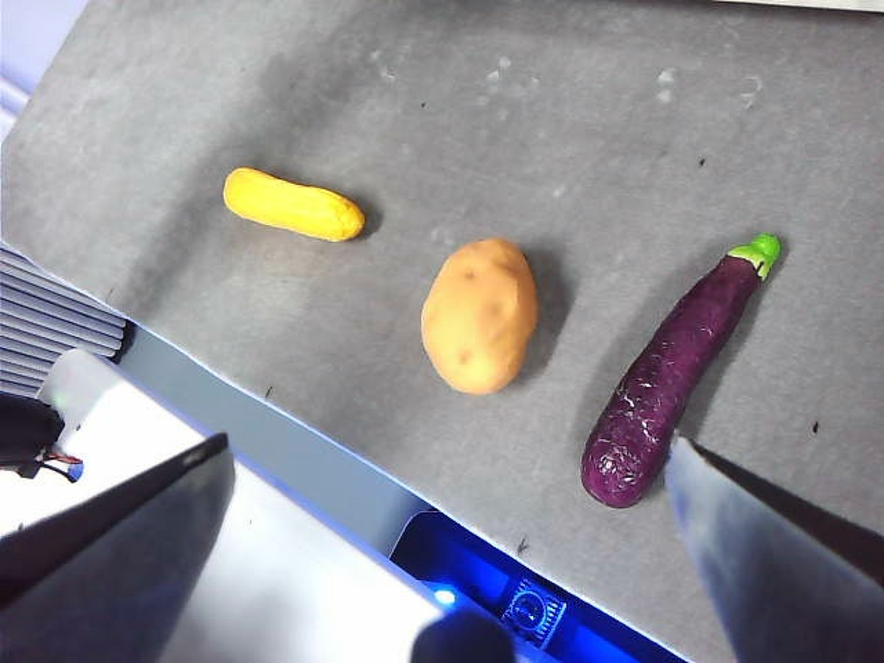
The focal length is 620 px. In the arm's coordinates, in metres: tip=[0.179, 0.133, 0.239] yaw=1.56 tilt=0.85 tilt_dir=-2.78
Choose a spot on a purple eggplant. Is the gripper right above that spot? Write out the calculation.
Purple eggplant: at (627, 445)
Going straight down, the gripper lands at: (614, 541)
Gap right in the image ≈ 0.017 m
Gap up in the image ≈ 0.041 m
Image right, in the arm's axes = (cos(yaw), sin(yaw)) = (cos(1.56), sin(1.56)) = (0.011, 1.000)
Image up, in the arm's axes = (-sin(yaw), cos(yaw)) = (-1.000, 0.011)
Move = gap right × image right + gap up × image up = 0.017 × (0.011, 1.000) + 0.041 × (-1.000, 0.011) = (-0.041, 0.017) m
Target = tip + move = (0.179, 0.133) + (-0.041, 0.017) = (0.138, 0.150) m
Length of the move = √((-0.041)² + 0.017²) = 0.044 m
Lined up (within 0.02 m)? 0.044 ≥ 0.02, so no
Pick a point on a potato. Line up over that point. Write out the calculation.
Potato: at (479, 307)
Going straight down, the gripper lands at: (614, 541)
Gap right in the image ≈ -0.052 m
Gap up in the image ≈ 0.117 m
Image right, in the arm's axes = (cos(yaw), sin(yaw)) = (cos(1.56), sin(1.56)) = (0.011, 1.000)
Image up, in the arm's axes = (-sin(yaw), cos(yaw)) = (-1.000, 0.011)
Move = gap right × image right + gap up × image up = -0.052 × (0.011, 1.000) + 0.117 × (-1.000, 0.011) = (-0.118, -0.051) m
Target = tip + move = (0.179, 0.133) + (-0.118, -0.051) = (0.061, 0.082) m
Length of the move = √((-0.118)² + (-0.051)²) = 0.129 m
Lined up to begin with (within 0.02 m)? 0.129 ≥ 0.02, so no
